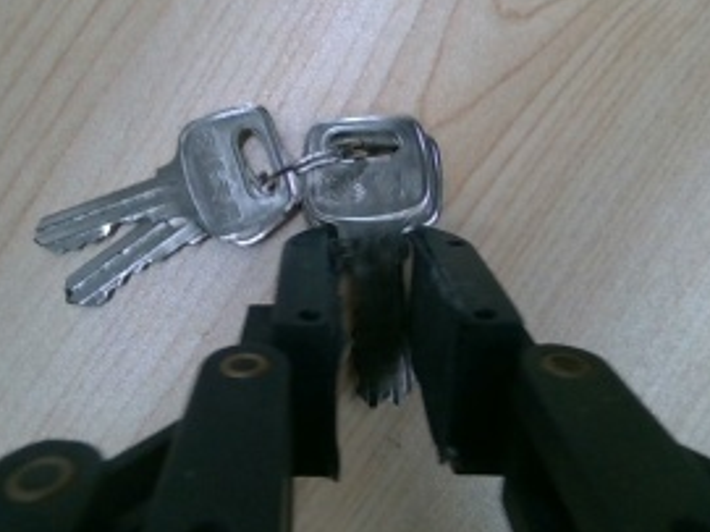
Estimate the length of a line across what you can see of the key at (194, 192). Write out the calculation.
True span ≈ 4.8 cm
Edges: (53, 250), (282, 158)
Apparent span = sqrt((282 - 53)^2 + (250 - 158)^2) = 247 px
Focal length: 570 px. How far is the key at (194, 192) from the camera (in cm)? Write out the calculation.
Depth = focal length * true span / apparent span = 570 * 4.8 / 247 = 11.1 cm
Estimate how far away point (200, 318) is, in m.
0.112
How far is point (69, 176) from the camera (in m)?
0.112
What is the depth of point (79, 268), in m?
0.111
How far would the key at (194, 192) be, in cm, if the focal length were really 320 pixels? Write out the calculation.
Depth = focal length * true span / apparent span = 320 * 4.8 / 247 = 6.2 cm
